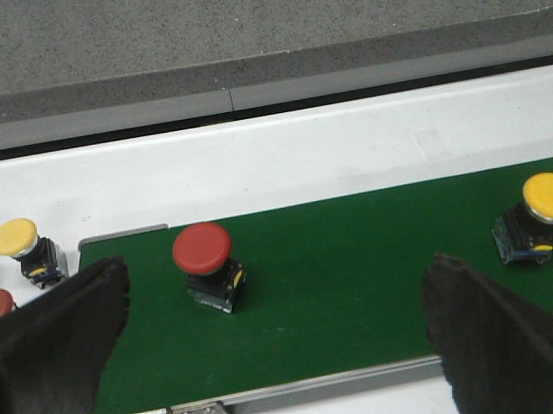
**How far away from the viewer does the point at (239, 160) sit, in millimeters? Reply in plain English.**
The depth of the point at (239, 160) is 507 mm.

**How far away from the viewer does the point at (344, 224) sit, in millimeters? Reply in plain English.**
The depth of the point at (344, 224) is 365 mm.

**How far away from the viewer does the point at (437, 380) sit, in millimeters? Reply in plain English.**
The depth of the point at (437, 380) is 350 mm.

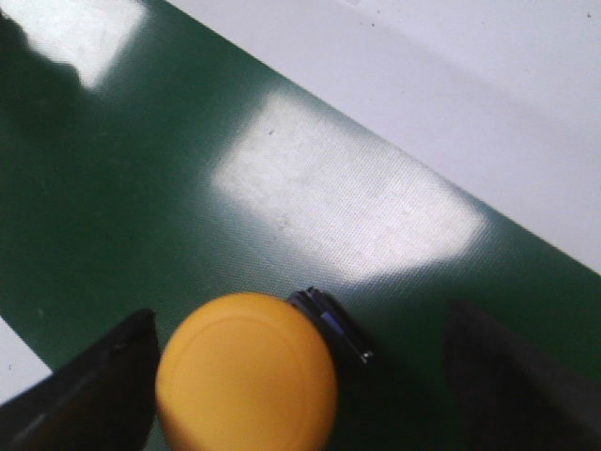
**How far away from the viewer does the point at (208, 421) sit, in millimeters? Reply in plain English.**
The depth of the point at (208, 421) is 87 mm.

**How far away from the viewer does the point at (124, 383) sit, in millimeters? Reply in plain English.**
The depth of the point at (124, 383) is 97 mm.

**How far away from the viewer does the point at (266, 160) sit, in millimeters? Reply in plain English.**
The depth of the point at (266, 160) is 181 mm.

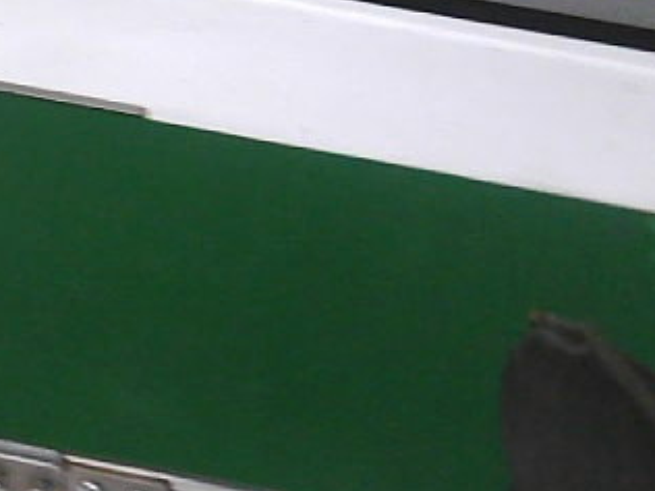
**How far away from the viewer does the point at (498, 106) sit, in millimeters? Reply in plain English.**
The depth of the point at (498, 106) is 558 mm.

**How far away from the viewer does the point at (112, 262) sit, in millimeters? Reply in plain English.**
The depth of the point at (112, 262) is 363 mm.

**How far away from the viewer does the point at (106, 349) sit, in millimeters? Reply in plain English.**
The depth of the point at (106, 349) is 341 mm.

